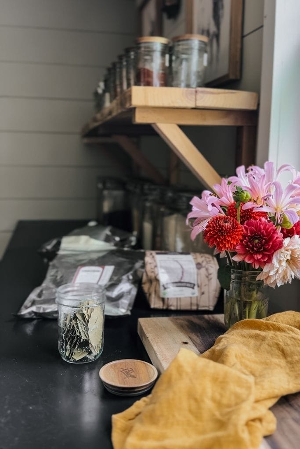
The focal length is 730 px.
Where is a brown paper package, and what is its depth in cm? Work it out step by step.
Pixel: (183, 303)
Endpoints: (142, 284), (219, 285)
Size in the image = √((219 − 142)² + (285 − 284)²) = 77 px
True size ≈ 15.4 cm
Depth = focal length × true size / size in the image = 730 × 15.4 / 77 = 146.0 cm
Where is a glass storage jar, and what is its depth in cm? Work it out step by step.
Pixel: (80, 322)
Endpoints: (80, 283), (80, 362)
Size in the image = 362 − 283 = 79 px
True size ≈ 13.2 cm
Depth = focal length × true size / size in the image = 730 × 13.2 / 79 = 122.0 cm
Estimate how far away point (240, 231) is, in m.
1.171
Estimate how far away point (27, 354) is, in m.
1.254
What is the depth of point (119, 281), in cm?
147.6
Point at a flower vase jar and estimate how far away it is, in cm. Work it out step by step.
Pixel: (245, 297)
Endpoints: (228, 328), (252, 271)
Size in the image = √((252 − 228)² + (328 − 271)²) = 62 px
True size ≈ 10.6 cm
Depth = focal length × true size / size in the image = 730 × 10.6 / 62 = 124.8 cm
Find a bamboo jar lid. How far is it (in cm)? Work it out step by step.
Pixel: (128, 376)
Endpoints: (99, 377), (157, 376)
Size in the image = √((157 − 99)² + (377 − 376)²) = 58 px
True size ≈ 8.9 cm
Depth = focal length × true size / size in the image = 730 × 8.9 / 58 = 112.0 cm
